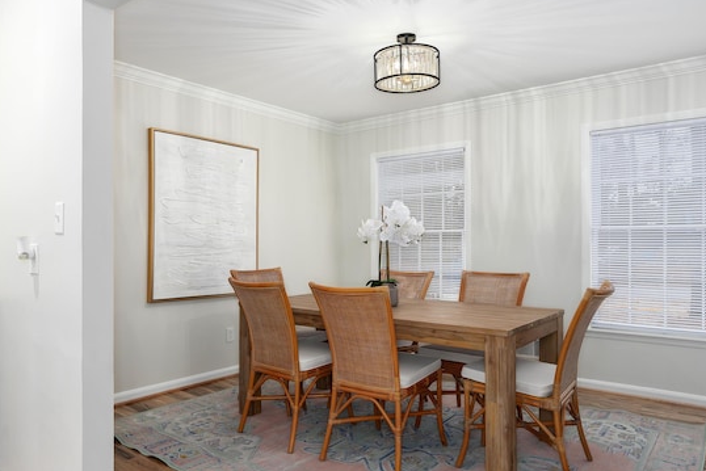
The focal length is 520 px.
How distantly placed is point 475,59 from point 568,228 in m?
1.59

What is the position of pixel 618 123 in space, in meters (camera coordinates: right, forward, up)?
(2.07, 4.09, 0.87)

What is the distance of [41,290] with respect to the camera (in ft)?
6.78

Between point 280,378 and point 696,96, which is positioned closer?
point 280,378

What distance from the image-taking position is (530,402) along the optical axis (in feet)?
8.12

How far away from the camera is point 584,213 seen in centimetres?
421

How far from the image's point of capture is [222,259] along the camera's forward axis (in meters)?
4.47

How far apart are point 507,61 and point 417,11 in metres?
1.10

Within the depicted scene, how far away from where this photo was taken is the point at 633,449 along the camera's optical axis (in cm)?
292

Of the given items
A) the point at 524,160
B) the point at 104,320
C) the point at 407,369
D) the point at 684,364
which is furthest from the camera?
the point at 524,160

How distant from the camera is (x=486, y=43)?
137 inches

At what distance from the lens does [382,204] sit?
5.46m

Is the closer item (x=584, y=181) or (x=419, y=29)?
(x=419, y=29)

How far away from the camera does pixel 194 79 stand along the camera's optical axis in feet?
13.7

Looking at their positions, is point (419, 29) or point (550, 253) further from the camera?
point (550, 253)

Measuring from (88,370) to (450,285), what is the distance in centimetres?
368

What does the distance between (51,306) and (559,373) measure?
7.26ft

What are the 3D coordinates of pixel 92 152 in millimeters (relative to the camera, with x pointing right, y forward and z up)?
(-933, 1858, 295)

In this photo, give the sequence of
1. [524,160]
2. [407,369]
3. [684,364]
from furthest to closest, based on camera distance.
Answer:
[524,160], [684,364], [407,369]

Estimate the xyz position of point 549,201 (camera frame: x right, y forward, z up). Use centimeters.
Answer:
(165, 439, 28)

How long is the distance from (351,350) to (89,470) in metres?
1.32

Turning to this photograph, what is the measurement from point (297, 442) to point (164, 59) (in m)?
2.78

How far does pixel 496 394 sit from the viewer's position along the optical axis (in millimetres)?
2419
